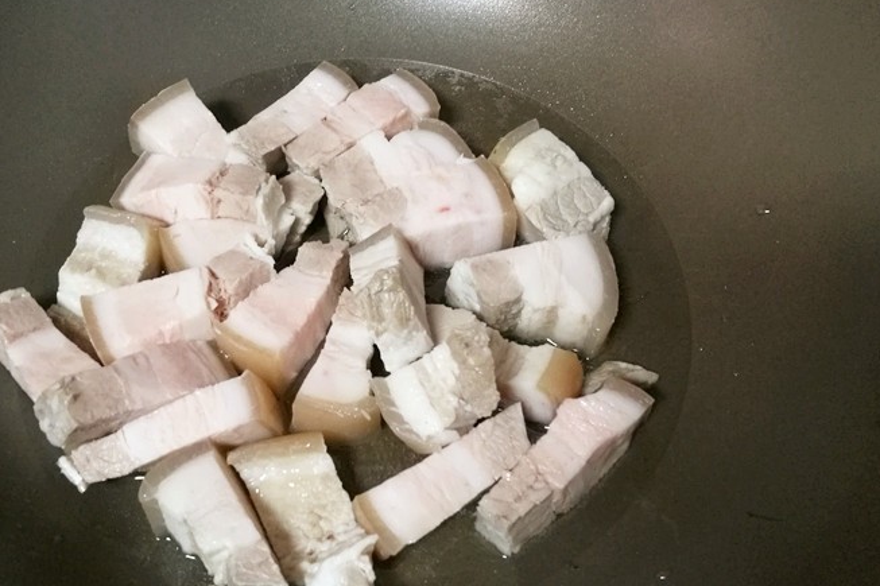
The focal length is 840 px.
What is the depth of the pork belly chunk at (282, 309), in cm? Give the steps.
Edge pixels: (335, 242), (242, 370)
Real span ≈ 4.9 cm
Apparent span = √((335 - 242)² + (370 - 242)²) = 158 px
Depth = focal length × real span / apparent span = 840 × 4.9 / 158 = 26.1 cm
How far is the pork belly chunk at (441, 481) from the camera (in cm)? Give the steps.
Edge pixels: (367, 531), (528, 436)
Real span ≈ 5.2 cm
Apparent span = √((528 - 367)² + (531 - 436)²) = 187 px
Depth = focal length × real span / apparent span = 840 × 5.2 / 187 = 23.4 cm
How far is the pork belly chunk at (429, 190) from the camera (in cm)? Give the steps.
Edge pixels: (320, 167), (516, 235)
Real span ≈ 6.8 cm
Apparent span = √((516 - 320)² + (235 - 167)²) = 207 px
Depth = focal length × real span / apparent span = 840 × 6.8 / 207 = 27.6 cm
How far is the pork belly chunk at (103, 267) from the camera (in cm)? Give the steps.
Edge pixels: (57, 303), (160, 223)
Real span ≈ 4.0 cm
Apparent span = √((160 - 57)² + (303 - 223)²) = 130 px
Depth = focal length × real span / apparent span = 840 × 4.0 / 130 = 25.8 cm
